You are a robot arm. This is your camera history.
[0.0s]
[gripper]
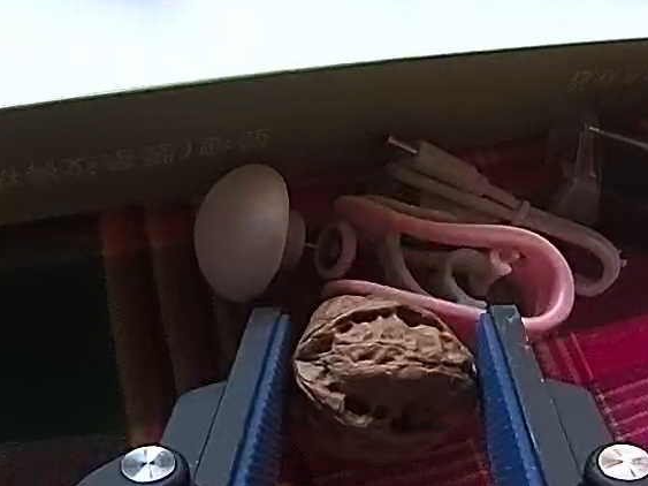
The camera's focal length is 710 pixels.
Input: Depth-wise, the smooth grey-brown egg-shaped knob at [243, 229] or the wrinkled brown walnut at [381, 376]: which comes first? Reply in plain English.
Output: The wrinkled brown walnut is in front.
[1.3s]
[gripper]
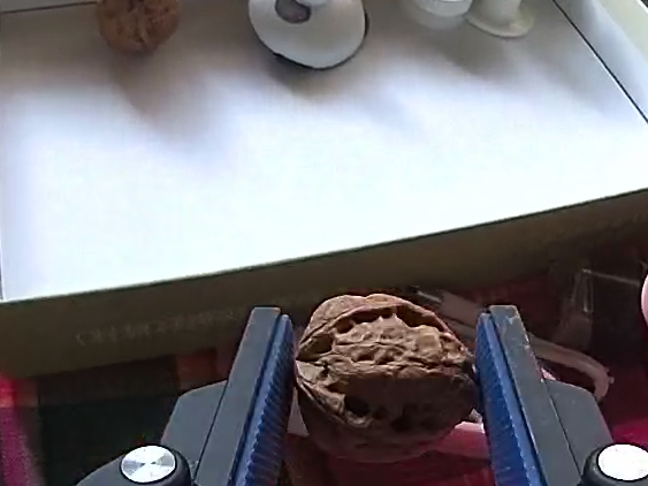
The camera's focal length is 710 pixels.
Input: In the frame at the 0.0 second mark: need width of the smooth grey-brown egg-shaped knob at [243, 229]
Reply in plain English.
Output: The smooth grey-brown egg-shaped knob at [243, 229]: about 0.8 inches.
